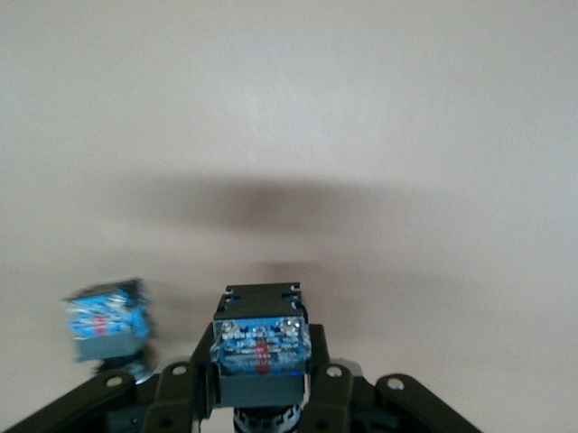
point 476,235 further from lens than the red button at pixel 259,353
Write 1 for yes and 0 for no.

1

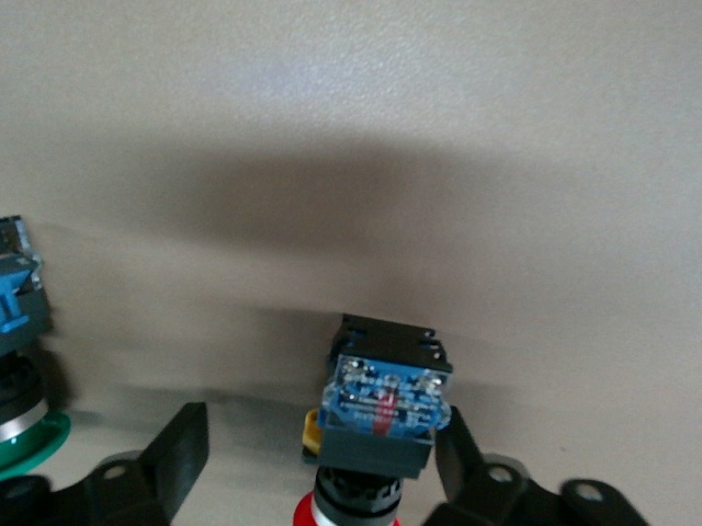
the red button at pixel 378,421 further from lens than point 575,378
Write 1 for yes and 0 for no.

0

